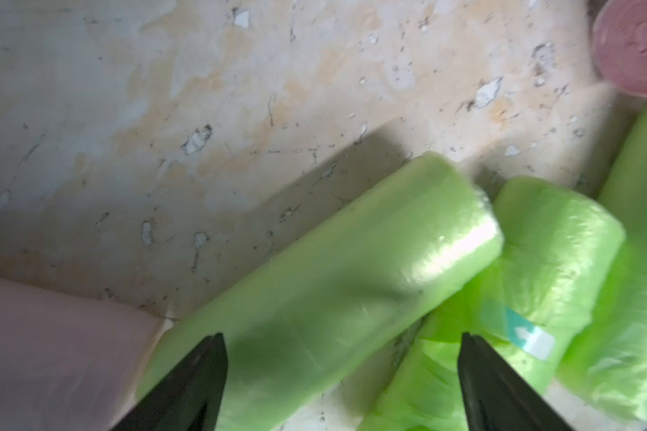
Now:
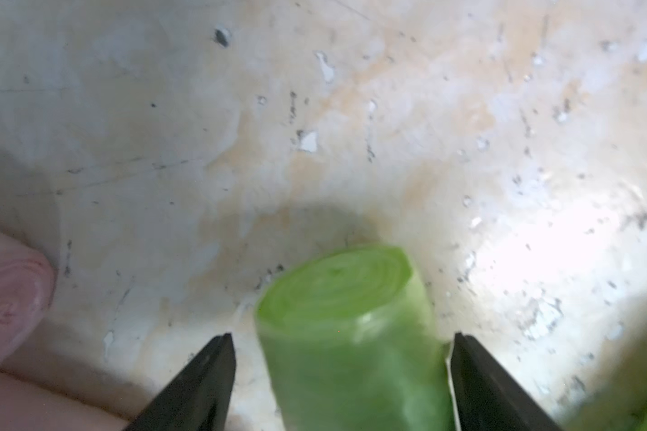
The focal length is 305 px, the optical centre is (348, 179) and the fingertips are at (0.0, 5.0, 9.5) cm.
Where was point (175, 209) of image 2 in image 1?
[103, 64]
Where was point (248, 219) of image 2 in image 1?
[180, 80]
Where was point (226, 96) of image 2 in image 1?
out of view
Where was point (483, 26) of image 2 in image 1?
out of view
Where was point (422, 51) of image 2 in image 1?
out of view
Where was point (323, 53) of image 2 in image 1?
out of view
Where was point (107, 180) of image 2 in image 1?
[24, 27]
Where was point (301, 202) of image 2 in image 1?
[231, 70]
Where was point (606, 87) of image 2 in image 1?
[449, 12]
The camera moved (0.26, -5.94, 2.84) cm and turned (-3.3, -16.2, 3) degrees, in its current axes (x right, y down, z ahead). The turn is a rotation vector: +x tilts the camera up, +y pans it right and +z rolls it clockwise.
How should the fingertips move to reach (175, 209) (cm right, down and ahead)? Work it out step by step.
In image 1: (103, 64)
Lens distortion: small
Corrected for the turn = (103, 64) rotated by (3.3, 16.2, -3) degrees = (213, 73)
Parallax in y = 73 - 209 = -136 px
Pixels from centre = 73 - 179 = -106 px
Depth = (focal length · move down - pixels from centre · move ahead) / parallax = (305 · (-5.94) - (-106) · 2.84) / (-136) = (-1811.7 - (-301.04)) / (-136) = -1510.66 / (-136) = 11.1 cm
Right of the camera = (x - centre x) · depth / focal length = (175 - 348) · 11.1 / 305 = -6.3 cm
Down from the camera = (y - centre y) · depth / focal length = (209 - 179) · 11.1 / 305 = 1.1 cm
From the fingertips = (right, down, depth) - fingertips = (-6.3, 1.1, 11.1) - (0.0, 5.0, 9.5) = (-6.3, -3.9, 1.6) cm
If I closed now, would that point be between the fingertips? no
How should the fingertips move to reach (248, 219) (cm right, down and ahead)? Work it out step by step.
In image 1: (180, 80)
Lens distortion: small
Corrected for the turn = (180, 80) rotated by (3.3, 16.2, -3) degrees = (273, 78)
Parallax in y = 78 - 219 = -141 px
Pixels from centre = 78 - 179 = -101 px
Depth = (focal length · move down - pixels from centre · move ahead) / parallax = (305 · (-5.94) - (-101) · 2.84) / (-141) = (-1811.7 - (-286.84)) / (-141) = -1524.86 / (-141) = 10.8 cm
Right of the camera = (x - centre x) · depth / focal length = (248 - 348) · 10.8 / 305 = -3.5 cm
Down from the camera = (y - centre y) · depth / focal length = (219 - 179) · 10.8 / 305 = 1.4 cm
From the fingertips = (right, down, depth) - fingertips = (-3.5, 1.4, 10.8) - (0.0, 5.0, 9.5) = (-3.5, -3.6, 1.3) cm
If I closed now, would that point be between the fingertips? no
